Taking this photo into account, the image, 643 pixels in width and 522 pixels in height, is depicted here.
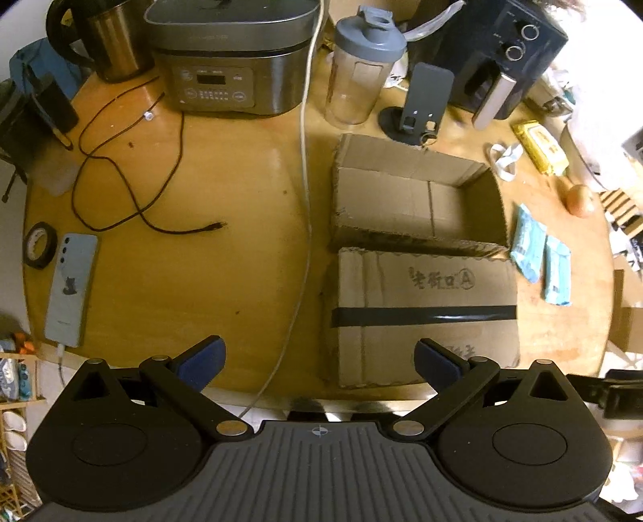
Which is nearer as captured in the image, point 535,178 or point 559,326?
point 559,326

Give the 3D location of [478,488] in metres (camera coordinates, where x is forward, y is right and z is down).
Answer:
(0.038, 0.029, 0.040)

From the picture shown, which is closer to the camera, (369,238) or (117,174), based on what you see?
(369,238)

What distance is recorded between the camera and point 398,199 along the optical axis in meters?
0.402

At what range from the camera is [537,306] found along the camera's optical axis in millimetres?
402

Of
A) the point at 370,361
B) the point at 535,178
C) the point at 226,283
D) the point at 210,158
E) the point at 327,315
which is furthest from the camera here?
the point at 535,178

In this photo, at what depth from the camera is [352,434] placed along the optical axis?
0.192 ft

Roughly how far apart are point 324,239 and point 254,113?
0.203m

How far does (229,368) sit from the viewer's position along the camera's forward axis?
32.1cm

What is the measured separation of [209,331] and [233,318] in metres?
0.033

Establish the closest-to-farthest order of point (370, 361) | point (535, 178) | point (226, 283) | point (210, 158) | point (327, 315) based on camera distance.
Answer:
1. point (370, 361)
2. point (327, 315)
3. point (226, 283)
4. point (210, 158)
5. point (535, 178)

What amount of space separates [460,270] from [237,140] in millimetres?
347

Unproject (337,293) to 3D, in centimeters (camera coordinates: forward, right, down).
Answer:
(27.4, 1.7, 2.2)

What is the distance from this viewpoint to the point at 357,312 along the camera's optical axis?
269mm

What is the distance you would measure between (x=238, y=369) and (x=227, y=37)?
1.229 feet

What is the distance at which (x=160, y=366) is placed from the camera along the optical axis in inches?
3.36

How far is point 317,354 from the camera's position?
338 millimetres

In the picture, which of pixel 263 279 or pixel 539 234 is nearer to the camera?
pixel 263 279

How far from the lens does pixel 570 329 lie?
40.5 centimetres

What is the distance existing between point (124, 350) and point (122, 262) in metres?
0.115

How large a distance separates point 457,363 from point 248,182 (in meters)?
0.354

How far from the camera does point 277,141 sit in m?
0.406

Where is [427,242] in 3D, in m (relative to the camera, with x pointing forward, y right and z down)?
(0.321, 0.122, -0.031)
